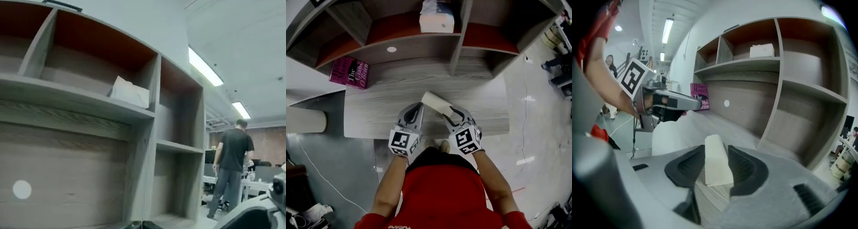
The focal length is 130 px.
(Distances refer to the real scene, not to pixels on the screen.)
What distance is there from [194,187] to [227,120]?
405.5 centimetres

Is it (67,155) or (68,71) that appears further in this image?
(68,71)

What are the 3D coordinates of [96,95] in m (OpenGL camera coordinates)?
(-0.092, 0.042, -0.263)

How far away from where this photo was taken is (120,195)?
351 mm

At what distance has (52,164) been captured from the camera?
278 mm

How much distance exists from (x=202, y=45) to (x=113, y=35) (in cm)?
223.0

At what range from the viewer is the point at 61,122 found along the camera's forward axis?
1.015 feet

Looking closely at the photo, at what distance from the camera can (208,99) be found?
3.37 meters

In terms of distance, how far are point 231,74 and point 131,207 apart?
9.986 ft

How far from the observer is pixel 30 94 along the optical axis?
0.747 feet

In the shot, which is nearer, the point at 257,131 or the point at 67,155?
the point at 67,155

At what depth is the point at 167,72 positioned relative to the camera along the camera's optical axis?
0.49 meters

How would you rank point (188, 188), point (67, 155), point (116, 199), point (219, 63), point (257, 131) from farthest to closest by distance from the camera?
point (257, 131) > point (219, 63) > point (188, 188) > point (116, 199) > point (67, 155)

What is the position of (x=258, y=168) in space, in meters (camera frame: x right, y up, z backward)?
(1.675, -0.637, -1.391)

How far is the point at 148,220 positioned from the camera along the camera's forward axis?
0.25m

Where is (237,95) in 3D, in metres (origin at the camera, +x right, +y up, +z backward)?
(2.325, 0.607, -2.971)

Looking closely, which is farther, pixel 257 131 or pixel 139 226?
pixel 257 131

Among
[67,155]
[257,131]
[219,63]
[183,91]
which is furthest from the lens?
[257,131]

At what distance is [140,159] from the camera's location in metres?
0.34

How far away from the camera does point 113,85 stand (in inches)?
12.16

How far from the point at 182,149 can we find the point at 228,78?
2.91 m

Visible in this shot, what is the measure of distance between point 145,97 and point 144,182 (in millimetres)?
220

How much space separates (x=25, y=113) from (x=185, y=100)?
0.59 m
